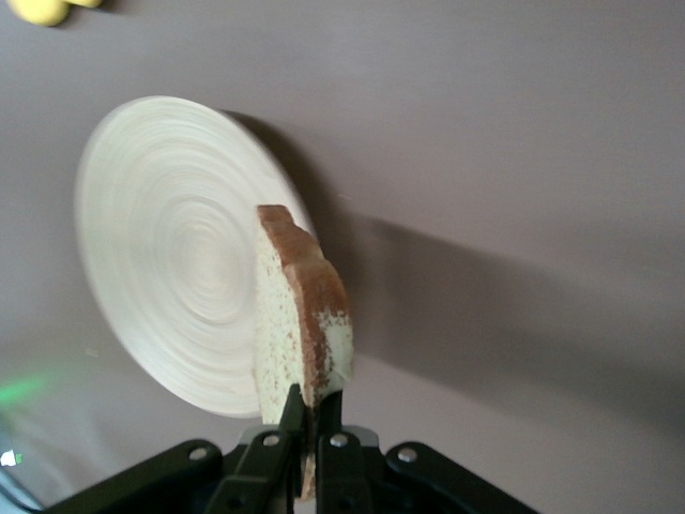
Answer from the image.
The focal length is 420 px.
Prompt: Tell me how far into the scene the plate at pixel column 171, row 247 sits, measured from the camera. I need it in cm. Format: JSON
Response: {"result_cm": 39.9}

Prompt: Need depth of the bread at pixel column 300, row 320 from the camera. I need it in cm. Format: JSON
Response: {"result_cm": 14.5}

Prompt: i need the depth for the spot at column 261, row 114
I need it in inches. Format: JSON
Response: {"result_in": 13.4}

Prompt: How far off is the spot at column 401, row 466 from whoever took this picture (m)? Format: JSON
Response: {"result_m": 0.105}

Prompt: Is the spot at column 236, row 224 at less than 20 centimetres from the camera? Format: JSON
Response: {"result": false}

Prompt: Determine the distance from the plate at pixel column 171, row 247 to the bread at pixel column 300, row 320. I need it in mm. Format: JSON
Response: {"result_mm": 298}

